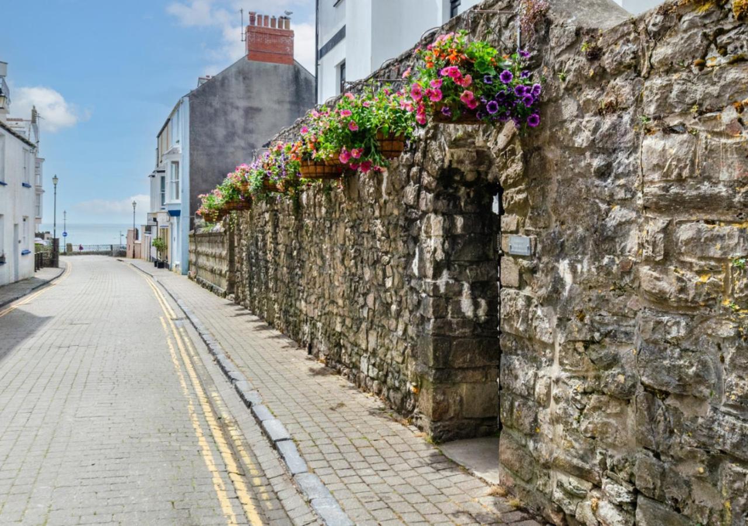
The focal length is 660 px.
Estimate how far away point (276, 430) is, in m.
6.88
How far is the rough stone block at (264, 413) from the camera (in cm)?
756.2
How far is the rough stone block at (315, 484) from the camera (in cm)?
542.2
